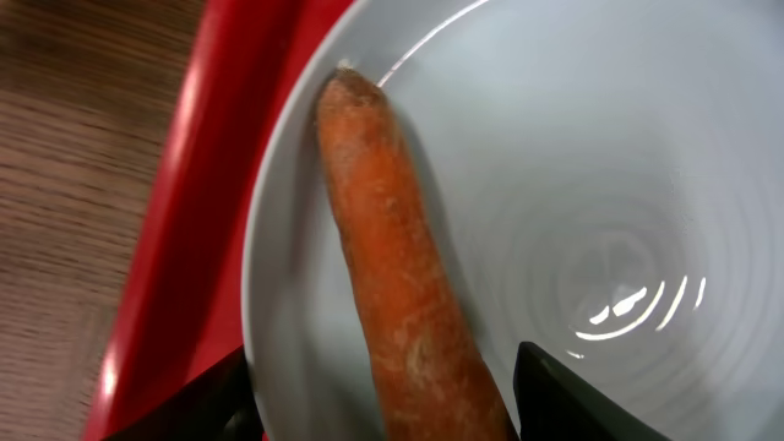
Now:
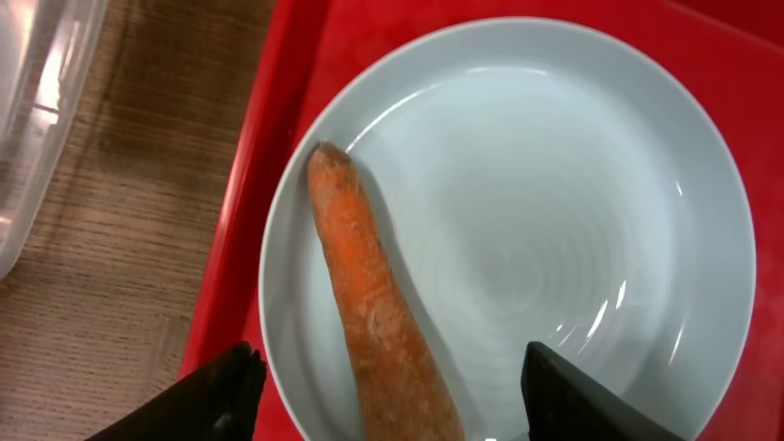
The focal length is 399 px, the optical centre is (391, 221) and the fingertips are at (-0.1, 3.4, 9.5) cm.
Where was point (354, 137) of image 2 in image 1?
[390, 65]
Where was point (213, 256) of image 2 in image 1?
[149, 223]
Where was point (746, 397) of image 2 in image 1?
out of view
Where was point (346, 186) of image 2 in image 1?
[379, 140]
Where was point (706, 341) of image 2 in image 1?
out of view
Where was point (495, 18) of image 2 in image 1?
out of view
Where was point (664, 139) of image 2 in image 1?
out of view
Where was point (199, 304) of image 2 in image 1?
[127, 296]
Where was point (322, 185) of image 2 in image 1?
[341, 136]
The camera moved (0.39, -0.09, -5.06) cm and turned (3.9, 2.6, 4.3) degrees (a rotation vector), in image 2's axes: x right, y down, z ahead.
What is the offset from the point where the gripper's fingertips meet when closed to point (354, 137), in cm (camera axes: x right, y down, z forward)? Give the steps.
In image 1: (390, 65)
Lens distortion: small
Without the rotation = (390, 65) rotated by (-3.9, -2.6, -4.3) degrees = (362, 96)
Parallax in y = 96 - 137 = -41 px
Pixels from centre = 96 - 221 = -125 px
Depth = (focal length * move down - pixels from centre * move ahead) / parallax = (399 * (-0.09) - (-125) * (-5.06)) / (-41) = (-35.91 - 632.5) / (-41) = -668.41 / (-41) = 16.3 cm
Right of the camera = (x - centre x) * depth / focal length = (354 - 391) * 16.3 / 399 = -1.5 cm
Down from the camera = (y - centre y) * depth / focal length = (137 - 221) * 16.3 / 399 = -3.4 cm
From the fingertips = (right, down, depth) - fingertips = (-1.5, -3.4, 16.3) - (-0.1, 3.4, 9.5) = (-1.4, -6.8, 6.8) cm
Between the fingers? no
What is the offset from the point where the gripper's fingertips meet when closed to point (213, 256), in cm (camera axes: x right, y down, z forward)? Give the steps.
In image 1: (149, 223)
Lens distortion: small
Without the rotation = (149, 223) rotated by (-3.9, -2.6, -4.3) degrees = (124, 270)
Parallax in x = 124 - 213 = -89 px
Pixels from centre = 124 - 391 = -267 px
Depth = (focal length * move right - pixels from centre * move ahead) / parallax = (399 * 0.39 - (-267) * (-5.06)) / (-89) = (155.61 - 1351.02) / (-89) = -1195.41 / (-89) = 13.4 cm
Right of the camera = (x - centre x) * depth / focal length = (213 - 391) * 13.4 / 399 = -6.0 cm
Down from the camera = (y - centre y) * depth / focal length = (256 - 221) * 13.4 / 399 = 1.2 cm
From the fingertips = (right, down, depth) - fingertips = (-6.0, 1.2, 13.4) - (-0.1, 3.4, 9.5) = (-5.9, -2.2, 3.9) cm
Between the fingers? no
